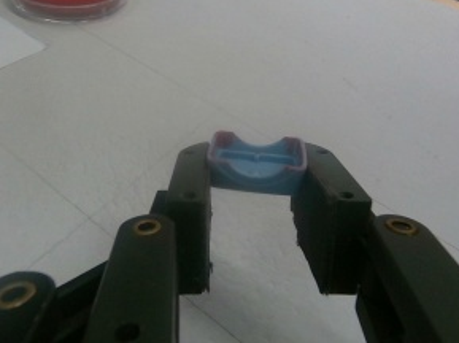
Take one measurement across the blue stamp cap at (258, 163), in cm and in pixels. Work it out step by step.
Actual size ~ 2.3 cm
Edges: (208, 158), (306, 168)
Size in pixels = sqrt((306 - 208)**2 + (168 - 158)**2) = 99 px
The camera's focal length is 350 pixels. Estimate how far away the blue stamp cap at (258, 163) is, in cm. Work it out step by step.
Depth = focal length * actual size / size in pixels = 350 * 2.3 / 99 = 8.1 cm
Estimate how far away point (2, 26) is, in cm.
21.4
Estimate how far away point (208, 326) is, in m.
0.119
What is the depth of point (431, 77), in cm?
25.5
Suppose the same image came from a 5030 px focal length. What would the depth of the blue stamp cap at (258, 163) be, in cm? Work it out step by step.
Depth = focal length * actual size / size in pixels = 5030 * 2.3 / 99 = 116.9 cm
